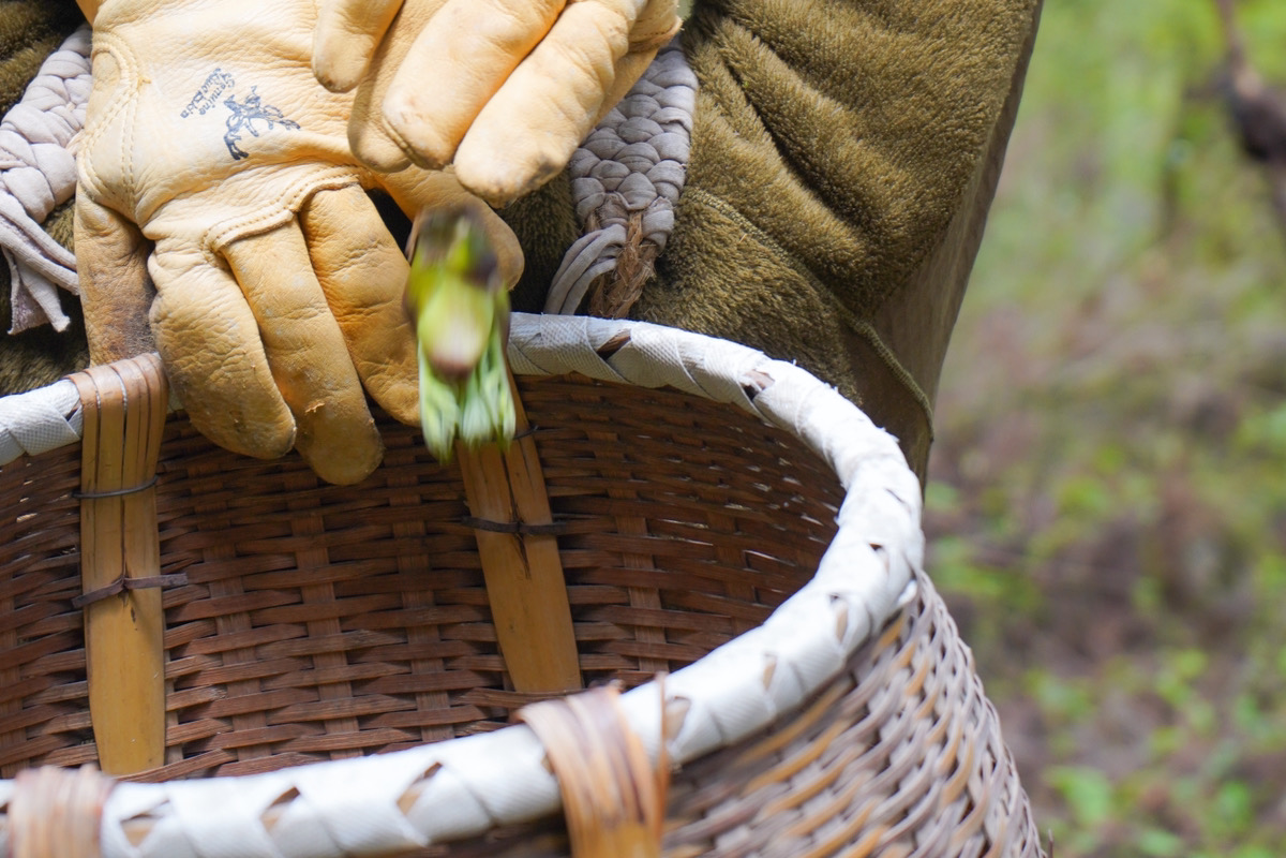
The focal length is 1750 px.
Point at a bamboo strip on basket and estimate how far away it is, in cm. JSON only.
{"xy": [124, 556], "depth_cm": 64.4}
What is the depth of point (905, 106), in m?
0.64
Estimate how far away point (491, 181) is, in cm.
49.4
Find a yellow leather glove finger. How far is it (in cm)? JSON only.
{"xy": [308, 354], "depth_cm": 56.7}
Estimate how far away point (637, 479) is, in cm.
66.6
